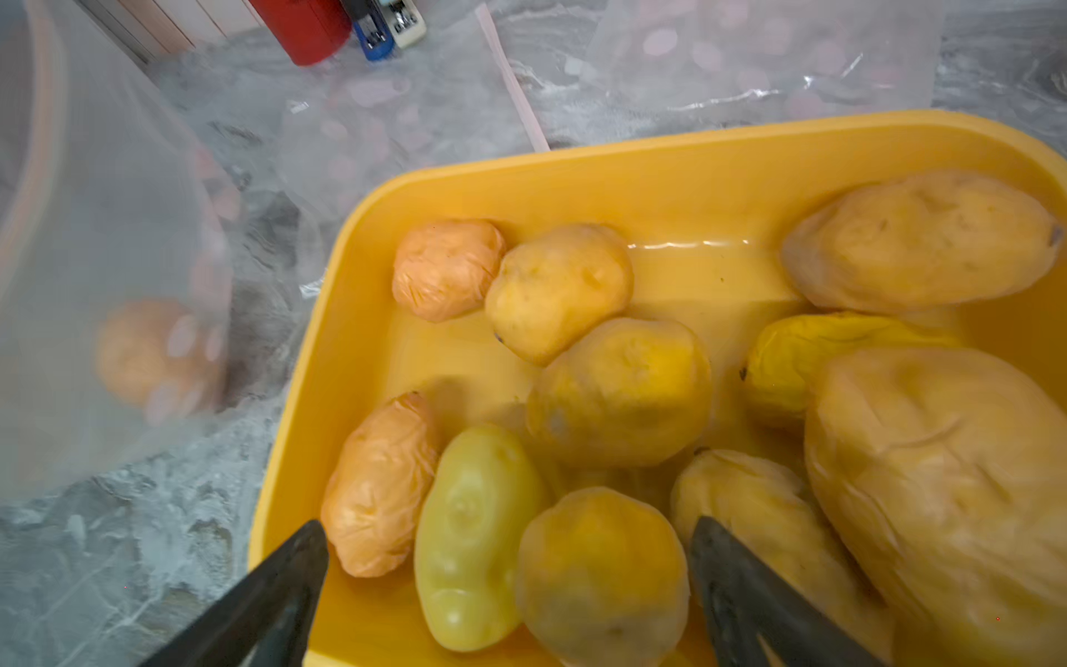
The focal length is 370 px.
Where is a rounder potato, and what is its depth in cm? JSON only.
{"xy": [564, 281], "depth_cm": 20.2}
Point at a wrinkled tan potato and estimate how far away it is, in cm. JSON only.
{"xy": [931, 239], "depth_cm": 15.2}
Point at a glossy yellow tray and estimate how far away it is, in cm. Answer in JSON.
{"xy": [706, 198], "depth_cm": 22.9}
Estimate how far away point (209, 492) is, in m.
0.288
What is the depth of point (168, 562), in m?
0.275
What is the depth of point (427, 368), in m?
0.273
